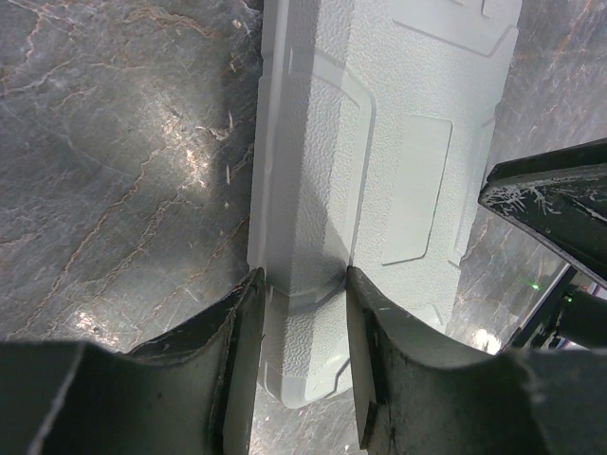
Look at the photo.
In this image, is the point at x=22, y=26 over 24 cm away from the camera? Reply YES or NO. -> NO
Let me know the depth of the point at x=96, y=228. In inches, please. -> 5.3 in
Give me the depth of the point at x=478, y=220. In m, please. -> 0.295 m
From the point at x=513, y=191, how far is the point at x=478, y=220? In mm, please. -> 119 mm
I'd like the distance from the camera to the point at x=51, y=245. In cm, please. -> 12.7 cm
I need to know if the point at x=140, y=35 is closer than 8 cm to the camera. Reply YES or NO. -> NO
